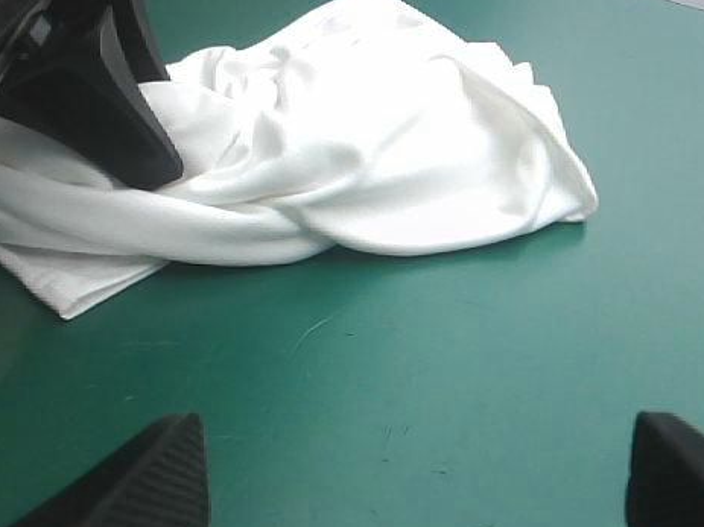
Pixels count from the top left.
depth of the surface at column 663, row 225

383mm from the camera.

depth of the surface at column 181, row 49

459mm from the camera.

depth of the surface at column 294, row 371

286mm from the camera.

